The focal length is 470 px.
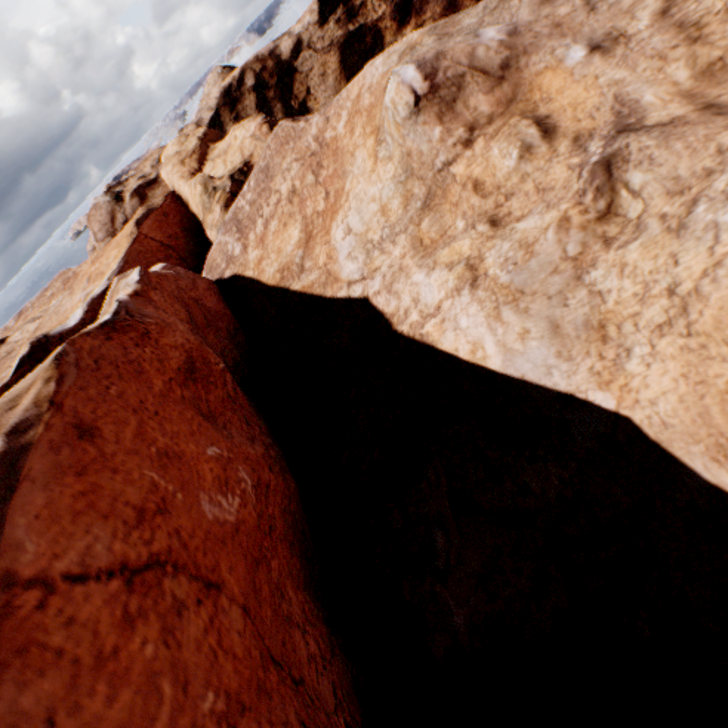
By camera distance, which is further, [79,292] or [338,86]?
[338,86]

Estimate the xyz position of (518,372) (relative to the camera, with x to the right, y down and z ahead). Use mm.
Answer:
(3667, 144, 11521)

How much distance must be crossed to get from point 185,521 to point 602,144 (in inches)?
504

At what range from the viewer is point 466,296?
13.2 metres

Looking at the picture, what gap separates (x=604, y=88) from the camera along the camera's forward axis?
1287 centimetres

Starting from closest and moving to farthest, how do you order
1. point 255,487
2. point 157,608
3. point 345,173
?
point 157,608 → point 255,487 → point 345,173

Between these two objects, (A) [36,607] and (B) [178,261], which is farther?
(B) [178,261]

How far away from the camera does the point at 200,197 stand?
1263 inches

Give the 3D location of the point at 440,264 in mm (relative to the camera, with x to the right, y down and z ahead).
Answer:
(2366, -3195, 14833)

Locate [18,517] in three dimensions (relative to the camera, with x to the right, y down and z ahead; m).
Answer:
(-4.00, 1.75, 5.41)

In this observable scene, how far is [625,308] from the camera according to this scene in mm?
10175

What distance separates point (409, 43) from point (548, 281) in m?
12.8

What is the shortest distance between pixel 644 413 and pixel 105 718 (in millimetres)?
9507

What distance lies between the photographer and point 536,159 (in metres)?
13.4

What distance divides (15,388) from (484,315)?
10.3 m

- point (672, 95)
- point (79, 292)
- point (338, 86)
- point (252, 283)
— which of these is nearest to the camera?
point (672, 95)

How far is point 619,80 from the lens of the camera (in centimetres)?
1264

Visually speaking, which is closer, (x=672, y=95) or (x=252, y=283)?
(x=672, y=95)

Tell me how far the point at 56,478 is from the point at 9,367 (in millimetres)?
34582

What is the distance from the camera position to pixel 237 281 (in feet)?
76.0

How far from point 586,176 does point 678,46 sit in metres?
4.13

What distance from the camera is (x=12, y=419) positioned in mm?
6917

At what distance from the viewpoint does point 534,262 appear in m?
12.0
